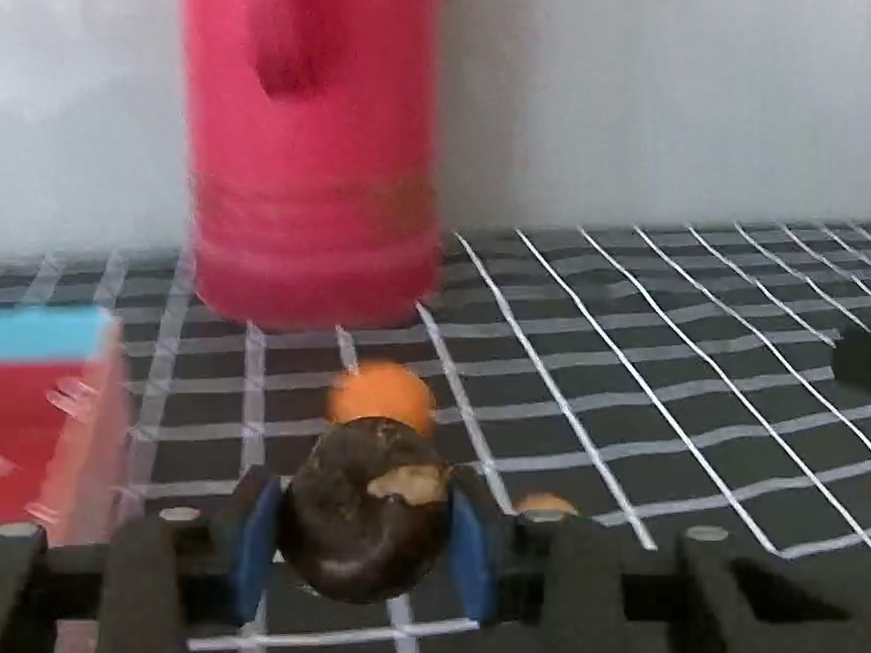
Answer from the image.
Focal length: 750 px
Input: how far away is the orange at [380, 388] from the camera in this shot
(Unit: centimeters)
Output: 28.3
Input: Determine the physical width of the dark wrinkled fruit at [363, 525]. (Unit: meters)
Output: 0.028
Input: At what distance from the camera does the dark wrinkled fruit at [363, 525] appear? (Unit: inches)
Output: 4.8
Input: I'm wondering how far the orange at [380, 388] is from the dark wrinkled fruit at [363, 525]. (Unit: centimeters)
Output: 16.2
